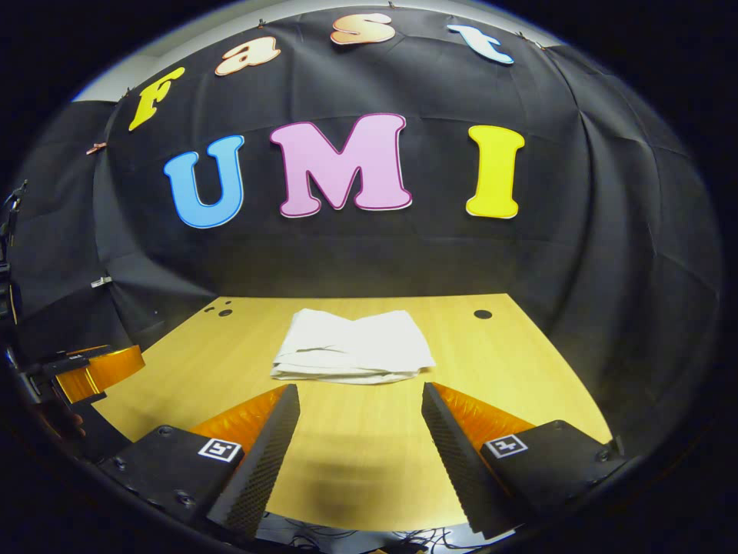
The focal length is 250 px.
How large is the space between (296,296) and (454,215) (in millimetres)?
590

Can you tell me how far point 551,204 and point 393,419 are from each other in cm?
76.0

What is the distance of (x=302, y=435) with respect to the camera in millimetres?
319

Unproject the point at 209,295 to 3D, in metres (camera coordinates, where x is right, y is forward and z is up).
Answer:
(-0.639, 0.838, -0.079)

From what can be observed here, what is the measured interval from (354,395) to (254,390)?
21.1 centimetres

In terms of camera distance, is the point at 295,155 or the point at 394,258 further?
the point at 394,258

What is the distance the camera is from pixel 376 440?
31.1 centimetres

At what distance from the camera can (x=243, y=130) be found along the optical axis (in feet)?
1.72

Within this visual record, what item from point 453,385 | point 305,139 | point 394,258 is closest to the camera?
point 453,385

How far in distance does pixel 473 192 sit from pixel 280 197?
0.53 metres

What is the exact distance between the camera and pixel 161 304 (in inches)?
34.26

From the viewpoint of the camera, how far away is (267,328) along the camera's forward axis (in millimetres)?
658

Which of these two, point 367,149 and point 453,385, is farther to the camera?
point 367,149

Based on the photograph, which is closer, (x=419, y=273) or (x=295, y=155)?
(x=295, y=155)

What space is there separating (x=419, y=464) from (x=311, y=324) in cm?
46.1

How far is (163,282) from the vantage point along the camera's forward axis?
811 millimetres

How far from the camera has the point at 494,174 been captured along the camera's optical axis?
1.800ft

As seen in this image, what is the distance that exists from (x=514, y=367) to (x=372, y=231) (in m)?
0.54

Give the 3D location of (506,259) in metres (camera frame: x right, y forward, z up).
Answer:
(0.427, 0.680, 0.063)

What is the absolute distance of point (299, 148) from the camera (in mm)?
555

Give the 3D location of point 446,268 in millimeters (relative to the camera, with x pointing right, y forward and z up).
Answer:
(234, 719, 31)

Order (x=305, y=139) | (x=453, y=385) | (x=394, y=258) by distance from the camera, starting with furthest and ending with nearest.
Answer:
1. (x=394, y=258)
2. (x=305, y=139)
3. (x=453, y=385)

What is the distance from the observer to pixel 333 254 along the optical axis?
727mm
